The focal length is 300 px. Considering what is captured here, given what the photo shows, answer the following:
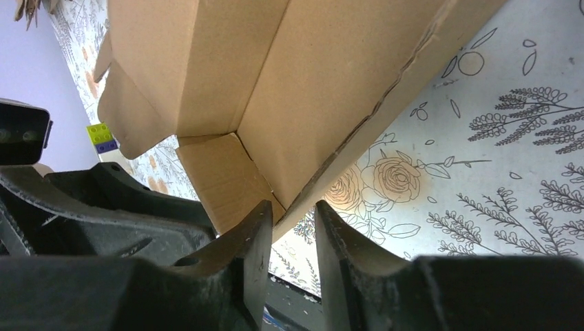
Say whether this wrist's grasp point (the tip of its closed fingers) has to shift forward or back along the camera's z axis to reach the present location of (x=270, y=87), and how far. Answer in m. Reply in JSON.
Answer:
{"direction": "forward", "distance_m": 0.035}

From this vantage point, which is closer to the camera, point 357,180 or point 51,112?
point 357,180

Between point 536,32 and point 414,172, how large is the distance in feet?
0.236

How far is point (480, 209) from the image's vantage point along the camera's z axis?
0.438 ft

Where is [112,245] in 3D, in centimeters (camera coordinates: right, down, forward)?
(-10.5, 4.4, 17.0)

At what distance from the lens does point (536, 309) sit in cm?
2.9

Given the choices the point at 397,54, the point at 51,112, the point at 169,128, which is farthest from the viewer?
the point at 51,112

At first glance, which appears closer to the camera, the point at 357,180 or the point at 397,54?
the point at 397,54

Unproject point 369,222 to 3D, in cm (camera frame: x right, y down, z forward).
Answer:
(4.5, 3.3, 18.1)

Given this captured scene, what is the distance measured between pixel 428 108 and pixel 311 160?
6.9 centimetres

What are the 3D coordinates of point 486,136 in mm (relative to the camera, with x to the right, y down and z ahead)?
(79, -13, 122)

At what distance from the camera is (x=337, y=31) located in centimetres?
14.4

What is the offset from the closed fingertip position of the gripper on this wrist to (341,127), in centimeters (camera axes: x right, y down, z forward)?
(2.5, -4.0, 0.6)

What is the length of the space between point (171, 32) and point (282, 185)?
0.110m

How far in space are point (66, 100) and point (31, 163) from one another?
0.549 m

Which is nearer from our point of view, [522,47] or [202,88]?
[522,47]

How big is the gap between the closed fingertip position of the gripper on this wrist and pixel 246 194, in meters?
0.059

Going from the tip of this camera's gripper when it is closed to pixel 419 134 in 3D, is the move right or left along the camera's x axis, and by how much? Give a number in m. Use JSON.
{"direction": "right", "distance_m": 0.060}

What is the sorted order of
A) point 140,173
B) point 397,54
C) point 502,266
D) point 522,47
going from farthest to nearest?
1. point 140,173
2. point 397,54
3. point 522,47
4. point 502,266

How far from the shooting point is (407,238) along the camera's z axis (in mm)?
166

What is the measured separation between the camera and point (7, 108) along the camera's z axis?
188 mm

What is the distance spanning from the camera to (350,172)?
0.178m

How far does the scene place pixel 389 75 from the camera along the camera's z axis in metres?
0.132

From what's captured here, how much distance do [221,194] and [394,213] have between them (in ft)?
0.349

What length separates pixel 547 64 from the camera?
0.102 meters

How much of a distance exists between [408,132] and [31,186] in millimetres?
204

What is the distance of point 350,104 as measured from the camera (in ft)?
0.487
